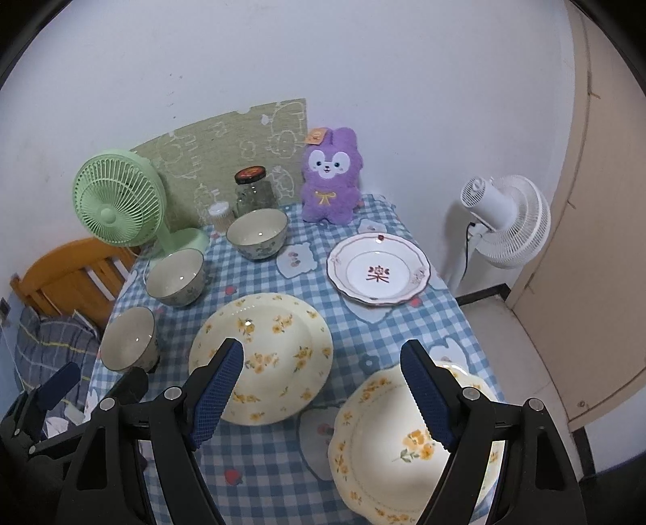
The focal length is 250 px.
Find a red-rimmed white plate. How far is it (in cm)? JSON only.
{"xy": [378, 268], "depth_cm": 44.4}
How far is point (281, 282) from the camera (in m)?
0.449
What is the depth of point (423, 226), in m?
0.772
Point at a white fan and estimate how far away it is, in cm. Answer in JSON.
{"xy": [510, 232], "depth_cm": 53.0}
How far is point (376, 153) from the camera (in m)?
0.576
